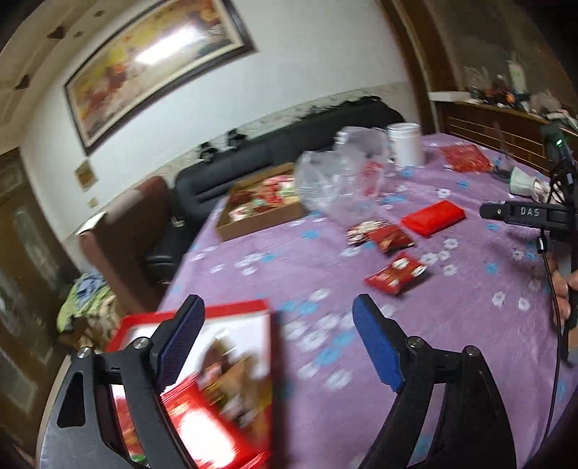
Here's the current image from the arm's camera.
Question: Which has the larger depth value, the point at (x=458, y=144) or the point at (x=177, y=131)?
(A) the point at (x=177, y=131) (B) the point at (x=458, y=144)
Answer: A

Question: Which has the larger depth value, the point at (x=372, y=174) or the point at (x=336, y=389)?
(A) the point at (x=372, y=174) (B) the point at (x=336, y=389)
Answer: A

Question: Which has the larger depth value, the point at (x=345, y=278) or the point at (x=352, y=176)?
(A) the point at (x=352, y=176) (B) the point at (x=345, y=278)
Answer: A

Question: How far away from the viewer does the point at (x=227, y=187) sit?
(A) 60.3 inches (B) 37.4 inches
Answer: A

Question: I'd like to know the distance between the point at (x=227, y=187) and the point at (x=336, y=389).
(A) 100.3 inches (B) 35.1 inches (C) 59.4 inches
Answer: C

